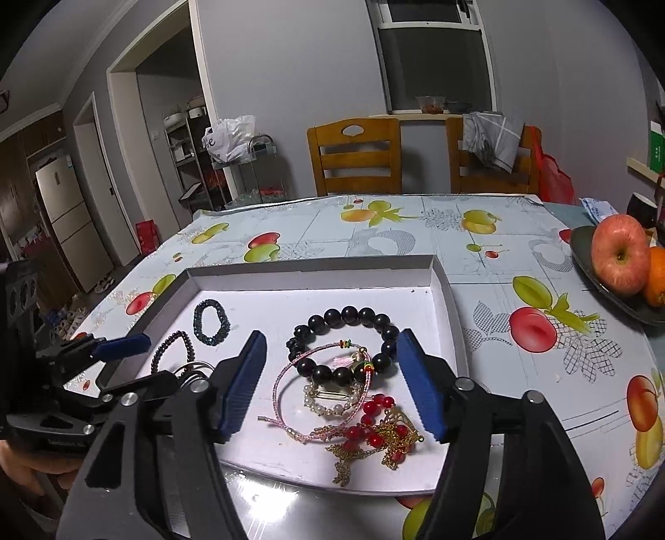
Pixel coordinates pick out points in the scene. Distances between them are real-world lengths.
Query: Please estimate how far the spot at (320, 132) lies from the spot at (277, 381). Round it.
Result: approximately 1.09 meters
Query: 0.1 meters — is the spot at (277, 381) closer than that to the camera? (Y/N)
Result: N
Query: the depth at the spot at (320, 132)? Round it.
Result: approximately 1.01 meters
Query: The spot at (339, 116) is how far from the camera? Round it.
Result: approximately 1.03 meters
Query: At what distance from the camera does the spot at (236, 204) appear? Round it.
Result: approximately 1.20 meters
